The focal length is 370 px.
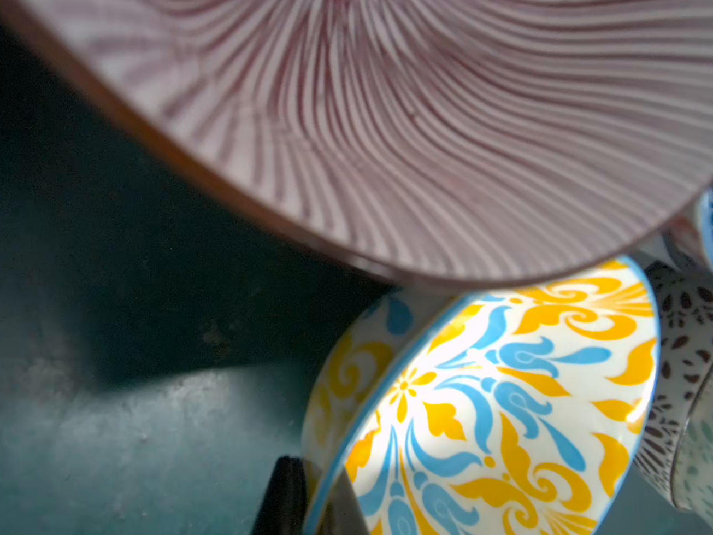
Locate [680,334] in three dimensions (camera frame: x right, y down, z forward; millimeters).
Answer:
(107, 21, 137)

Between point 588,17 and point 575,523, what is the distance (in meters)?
0.13

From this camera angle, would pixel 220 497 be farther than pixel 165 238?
Yes

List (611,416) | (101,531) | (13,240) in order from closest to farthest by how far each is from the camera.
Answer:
(13,240)
(101,531)
(611,416)

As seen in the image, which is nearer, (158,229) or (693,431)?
(158,229)

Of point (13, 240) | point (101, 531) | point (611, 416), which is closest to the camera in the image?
point (13, 240)

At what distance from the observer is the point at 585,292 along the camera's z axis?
0.12 m

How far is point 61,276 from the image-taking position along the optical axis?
0.267 feet

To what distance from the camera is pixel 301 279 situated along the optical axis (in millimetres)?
114

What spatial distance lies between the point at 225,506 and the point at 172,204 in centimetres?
10.1

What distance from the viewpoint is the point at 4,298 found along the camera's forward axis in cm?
7.7

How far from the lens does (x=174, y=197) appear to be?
90mm

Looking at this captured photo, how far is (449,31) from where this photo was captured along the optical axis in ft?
0.23

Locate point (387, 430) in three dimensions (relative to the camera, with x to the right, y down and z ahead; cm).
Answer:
(1.0, 5.5, 13.3)

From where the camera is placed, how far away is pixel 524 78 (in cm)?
6.8

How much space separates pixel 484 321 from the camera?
13.3 cm

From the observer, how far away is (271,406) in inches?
4.81

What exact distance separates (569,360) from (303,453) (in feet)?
0.30

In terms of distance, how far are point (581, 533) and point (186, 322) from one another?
0.14 meters

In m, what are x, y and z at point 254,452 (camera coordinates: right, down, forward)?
(-0.036, 0.060, 0.124)

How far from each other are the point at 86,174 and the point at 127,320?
0.04 metres

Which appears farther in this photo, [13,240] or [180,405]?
[180,405]
